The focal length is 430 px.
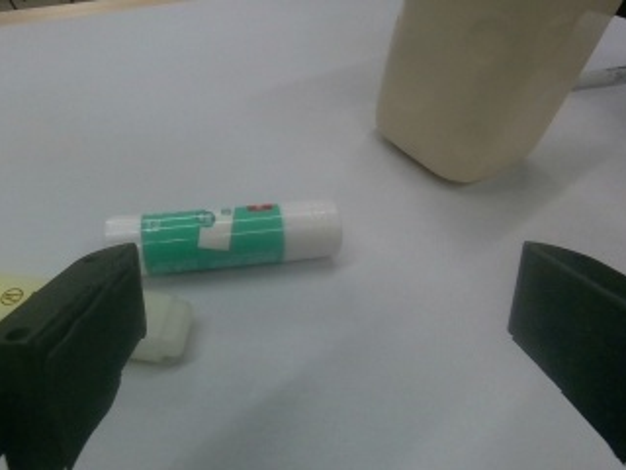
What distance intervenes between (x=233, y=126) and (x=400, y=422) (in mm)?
194

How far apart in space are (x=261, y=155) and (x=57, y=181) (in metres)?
0.110

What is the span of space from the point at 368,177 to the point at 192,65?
0.564 feet

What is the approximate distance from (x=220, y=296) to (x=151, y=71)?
0.209m

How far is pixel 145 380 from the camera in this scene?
0.149 meters

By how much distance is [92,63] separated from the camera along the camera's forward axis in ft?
0.996

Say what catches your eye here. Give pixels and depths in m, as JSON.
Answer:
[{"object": "glue stick", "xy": [225, 235], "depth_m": 0.170}]

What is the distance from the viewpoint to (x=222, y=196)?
0.219 meters

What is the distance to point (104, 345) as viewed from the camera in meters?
0.071

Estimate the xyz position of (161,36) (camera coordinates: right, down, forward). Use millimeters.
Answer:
(-127, -167, 348)

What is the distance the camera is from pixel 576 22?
18.9 centimetres

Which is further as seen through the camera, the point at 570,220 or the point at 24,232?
the point at 570,220

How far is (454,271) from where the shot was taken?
20.3 cm

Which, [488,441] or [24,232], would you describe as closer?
[488,441]

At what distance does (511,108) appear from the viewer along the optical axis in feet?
0.679

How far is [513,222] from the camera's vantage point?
0.764 feet

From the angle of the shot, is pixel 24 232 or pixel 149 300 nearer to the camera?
pixel 149 300

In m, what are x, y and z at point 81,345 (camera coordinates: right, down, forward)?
(-0.036, 0.017, 0.064)
